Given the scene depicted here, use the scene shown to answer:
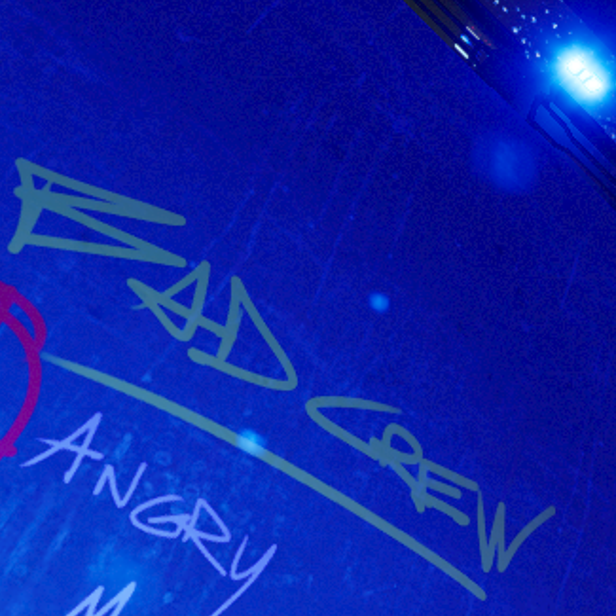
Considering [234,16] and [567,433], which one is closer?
[234,16]

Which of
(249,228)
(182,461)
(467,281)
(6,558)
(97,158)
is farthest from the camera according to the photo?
(467,281)

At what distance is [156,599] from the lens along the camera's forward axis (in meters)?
3.07

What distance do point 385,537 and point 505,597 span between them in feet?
3.58

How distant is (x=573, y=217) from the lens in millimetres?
5781

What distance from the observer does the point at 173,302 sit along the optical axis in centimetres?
365

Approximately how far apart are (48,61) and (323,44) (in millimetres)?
2079

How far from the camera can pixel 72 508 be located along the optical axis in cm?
304

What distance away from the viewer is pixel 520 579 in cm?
420

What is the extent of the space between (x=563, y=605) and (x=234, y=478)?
278cm

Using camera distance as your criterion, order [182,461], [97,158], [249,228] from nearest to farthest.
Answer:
[182,461] → [97,158] → [249,228]

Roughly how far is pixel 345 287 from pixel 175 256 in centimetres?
121

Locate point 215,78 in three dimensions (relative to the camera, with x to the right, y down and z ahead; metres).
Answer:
(-0.63, -1.54, 4.31)

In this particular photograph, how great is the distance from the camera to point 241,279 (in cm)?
391

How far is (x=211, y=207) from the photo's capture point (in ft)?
13.1

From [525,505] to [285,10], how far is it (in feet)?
13.7

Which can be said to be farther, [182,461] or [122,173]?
[122,173]

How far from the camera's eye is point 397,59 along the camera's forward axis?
5.26m

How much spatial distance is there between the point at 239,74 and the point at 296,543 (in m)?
3.18

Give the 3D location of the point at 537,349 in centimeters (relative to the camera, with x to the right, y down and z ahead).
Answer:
(192, 37, 500)

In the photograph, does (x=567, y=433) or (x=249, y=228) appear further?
(x=567, y=433)

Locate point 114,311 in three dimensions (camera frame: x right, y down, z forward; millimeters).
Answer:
(-1088, 38, 3471)

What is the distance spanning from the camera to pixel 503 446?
451 cm
